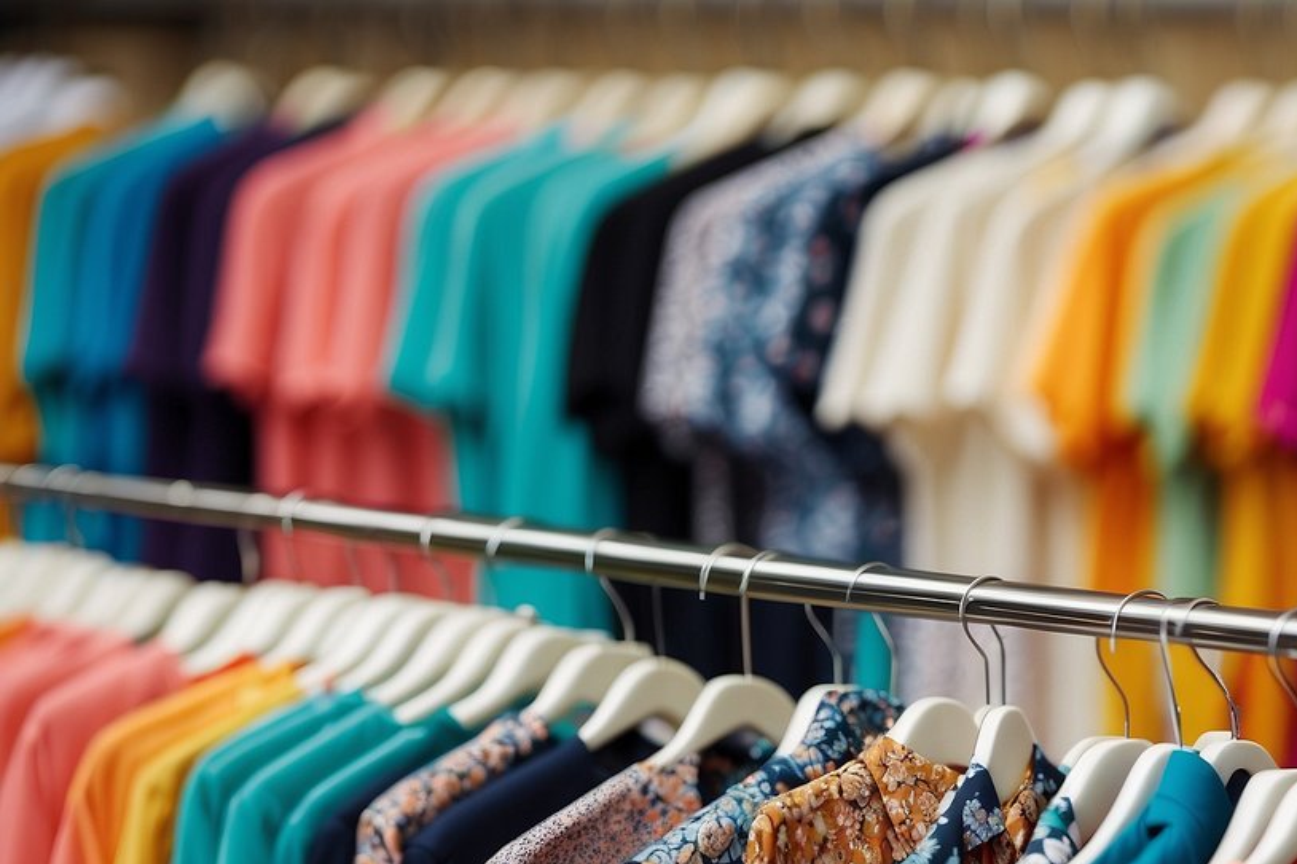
Input: Can you tell how far the yellow shirt at 1242,443 is from the camera? (in meters)
Output: 3.21
Input: How far is point 1218,563 from where the picture was taken? (in meters)
Output: 3.32
Input: Camera-to-point 305,294 range? (in meters)
Output: 3.70
